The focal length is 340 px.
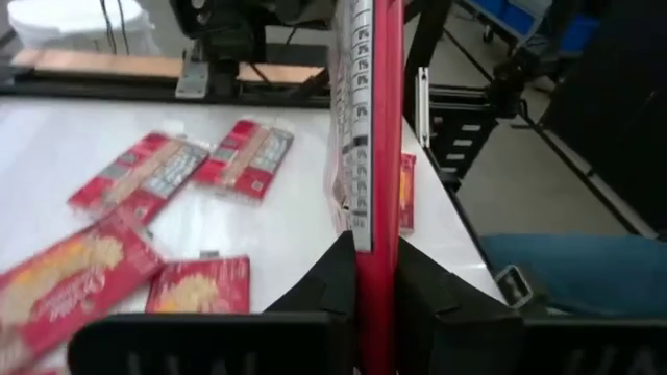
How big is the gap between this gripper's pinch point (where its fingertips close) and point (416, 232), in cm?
39.4

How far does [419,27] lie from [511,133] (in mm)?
1888

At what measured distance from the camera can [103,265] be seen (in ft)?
1.195

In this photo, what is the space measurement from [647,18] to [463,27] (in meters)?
2.255

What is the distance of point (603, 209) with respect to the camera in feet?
5.926

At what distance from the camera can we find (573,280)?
1.750 ft

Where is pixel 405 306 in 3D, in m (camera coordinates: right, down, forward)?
(0.015, 0.025, 0.074)

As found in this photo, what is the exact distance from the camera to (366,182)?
3.25 inches

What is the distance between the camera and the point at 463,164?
840mm

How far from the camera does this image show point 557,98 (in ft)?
7.193

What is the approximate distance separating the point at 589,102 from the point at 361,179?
2463 millimetres

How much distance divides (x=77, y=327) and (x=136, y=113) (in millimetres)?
375

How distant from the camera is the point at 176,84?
0.632 m

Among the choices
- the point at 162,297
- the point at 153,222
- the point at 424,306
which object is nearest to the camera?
the point at 424,306

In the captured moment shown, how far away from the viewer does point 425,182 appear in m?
0.565

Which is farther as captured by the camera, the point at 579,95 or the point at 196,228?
the point at 579,95

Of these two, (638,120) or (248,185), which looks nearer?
(248,185)

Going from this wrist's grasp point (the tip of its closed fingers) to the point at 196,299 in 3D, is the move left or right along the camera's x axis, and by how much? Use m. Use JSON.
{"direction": "left", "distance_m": 0.158}

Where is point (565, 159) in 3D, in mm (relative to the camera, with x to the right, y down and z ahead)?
(1396, -189, 2040)

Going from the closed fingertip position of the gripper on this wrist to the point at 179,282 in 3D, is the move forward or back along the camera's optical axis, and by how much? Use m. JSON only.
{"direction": "forward", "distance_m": 0.257}

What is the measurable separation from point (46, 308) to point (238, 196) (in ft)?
0.775

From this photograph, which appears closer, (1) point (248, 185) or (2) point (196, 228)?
(2) point (196, 228)

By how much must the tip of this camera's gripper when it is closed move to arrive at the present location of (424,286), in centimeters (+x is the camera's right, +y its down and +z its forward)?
(0.8, 0.0, -4.2)

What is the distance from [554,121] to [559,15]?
1911 millimetres

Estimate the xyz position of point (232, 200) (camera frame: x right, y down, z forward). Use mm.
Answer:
(-145, 14, 475)

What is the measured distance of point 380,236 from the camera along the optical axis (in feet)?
0.267

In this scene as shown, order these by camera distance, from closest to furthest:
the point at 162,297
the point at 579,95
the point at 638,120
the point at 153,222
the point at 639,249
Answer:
the point at 162,297, the point at 153,222, the point at 639,249, the point at 638,120, the point at 579,95
